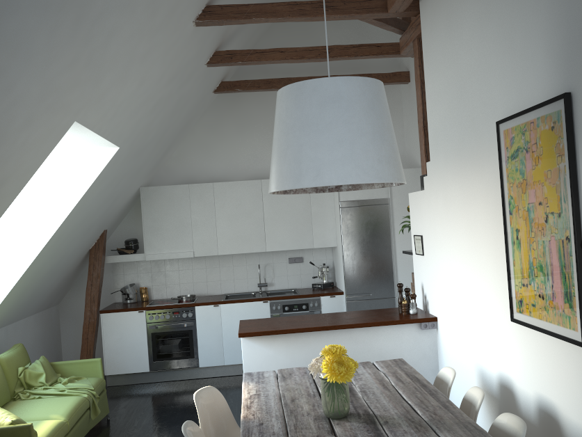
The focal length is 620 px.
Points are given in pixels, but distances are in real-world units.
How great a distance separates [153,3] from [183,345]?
174 inches

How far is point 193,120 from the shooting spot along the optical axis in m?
7.84

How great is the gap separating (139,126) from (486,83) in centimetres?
325

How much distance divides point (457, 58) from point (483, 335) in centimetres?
191

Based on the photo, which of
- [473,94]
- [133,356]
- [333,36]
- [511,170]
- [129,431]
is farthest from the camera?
[333,36]

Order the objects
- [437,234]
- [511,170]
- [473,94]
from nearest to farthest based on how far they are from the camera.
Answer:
[511,170] → [473,94] → [437,234]

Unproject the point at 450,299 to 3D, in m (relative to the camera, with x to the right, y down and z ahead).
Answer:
(1.25, 0.63, 4.80)

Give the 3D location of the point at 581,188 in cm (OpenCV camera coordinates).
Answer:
(133, -14, 281)

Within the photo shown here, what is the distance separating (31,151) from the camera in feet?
12.7

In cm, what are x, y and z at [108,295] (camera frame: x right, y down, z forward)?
(-238, 100, 804)

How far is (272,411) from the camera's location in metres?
3.32

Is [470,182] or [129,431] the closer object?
[470,182]

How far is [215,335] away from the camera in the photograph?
7382 millimetres

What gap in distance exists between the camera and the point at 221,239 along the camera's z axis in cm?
769

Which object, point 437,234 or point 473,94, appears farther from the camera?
point 437,234

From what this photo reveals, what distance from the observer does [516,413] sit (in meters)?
3.70

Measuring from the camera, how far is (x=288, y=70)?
8.23 meters

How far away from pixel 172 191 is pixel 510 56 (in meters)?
5.03

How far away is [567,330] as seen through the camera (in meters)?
2.98

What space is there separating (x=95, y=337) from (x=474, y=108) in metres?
5.40

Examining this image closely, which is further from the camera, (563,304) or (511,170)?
(511,170)

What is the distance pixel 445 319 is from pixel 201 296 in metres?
3.98

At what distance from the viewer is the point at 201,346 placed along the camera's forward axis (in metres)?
7.37
